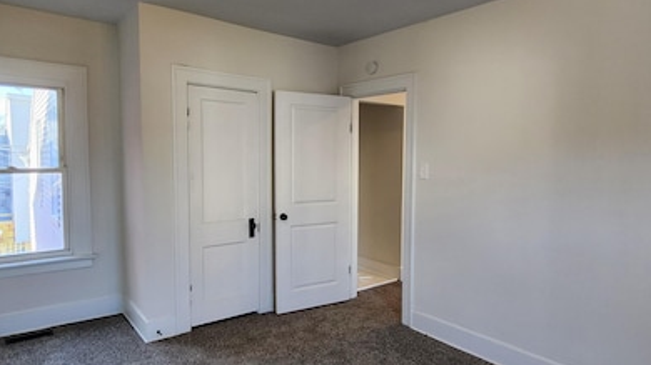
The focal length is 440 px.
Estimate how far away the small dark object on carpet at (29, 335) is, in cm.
342.2
